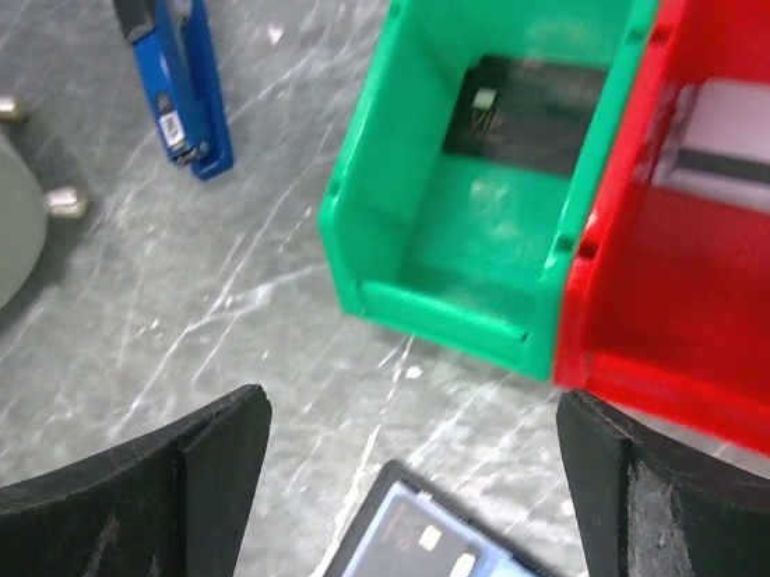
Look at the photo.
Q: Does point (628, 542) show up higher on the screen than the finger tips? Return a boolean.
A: False
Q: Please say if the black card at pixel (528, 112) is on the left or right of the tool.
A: Right
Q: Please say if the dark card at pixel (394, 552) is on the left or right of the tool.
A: Left
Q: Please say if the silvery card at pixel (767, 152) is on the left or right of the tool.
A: Right
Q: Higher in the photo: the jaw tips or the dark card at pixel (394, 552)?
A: The jaw tips
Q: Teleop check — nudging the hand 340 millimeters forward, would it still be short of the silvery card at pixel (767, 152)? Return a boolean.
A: False
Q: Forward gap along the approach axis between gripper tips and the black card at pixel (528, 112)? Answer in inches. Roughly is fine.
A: 8 inches
